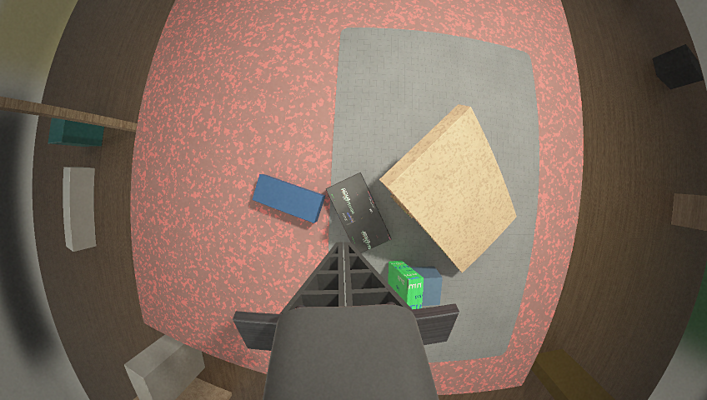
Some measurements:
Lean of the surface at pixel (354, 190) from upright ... 90°
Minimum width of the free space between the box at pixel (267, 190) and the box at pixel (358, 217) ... 0.8 centimeters
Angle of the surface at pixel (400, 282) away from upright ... 15°
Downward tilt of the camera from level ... 84°
